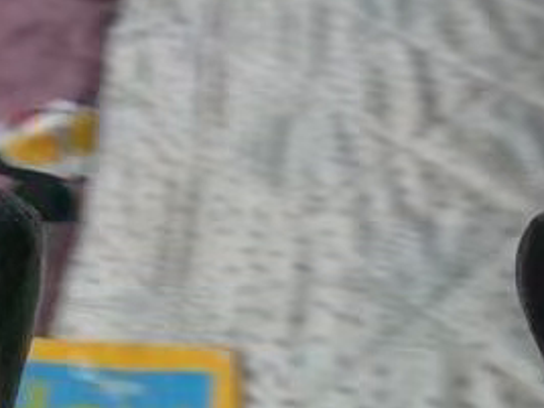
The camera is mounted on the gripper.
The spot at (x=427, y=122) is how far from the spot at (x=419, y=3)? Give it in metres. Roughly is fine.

0.15 m

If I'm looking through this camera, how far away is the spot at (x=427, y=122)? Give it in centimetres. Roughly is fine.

57 cm

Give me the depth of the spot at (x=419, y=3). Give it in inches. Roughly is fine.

27 in

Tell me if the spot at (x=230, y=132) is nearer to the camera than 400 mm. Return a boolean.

False

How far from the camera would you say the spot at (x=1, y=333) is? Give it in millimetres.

86 mm

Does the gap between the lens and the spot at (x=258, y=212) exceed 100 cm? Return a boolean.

False

